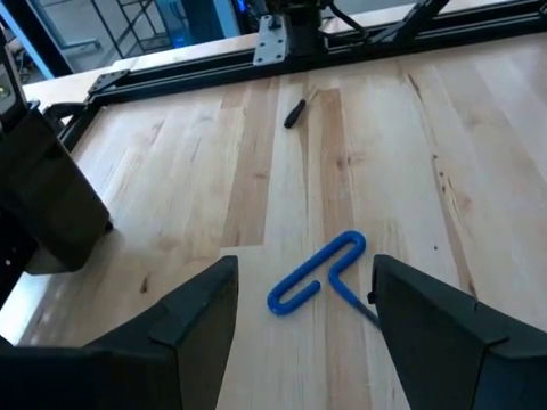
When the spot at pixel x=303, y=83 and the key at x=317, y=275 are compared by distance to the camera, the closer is the key at x=317, y=275.
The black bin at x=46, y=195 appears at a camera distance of 306 mm.
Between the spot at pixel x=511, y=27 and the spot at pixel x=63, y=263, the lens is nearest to the spot at pixel x=63, y=263.
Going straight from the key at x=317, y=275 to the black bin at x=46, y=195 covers 237 mm.
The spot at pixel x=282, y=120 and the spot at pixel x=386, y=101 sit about 136 mm from each other.
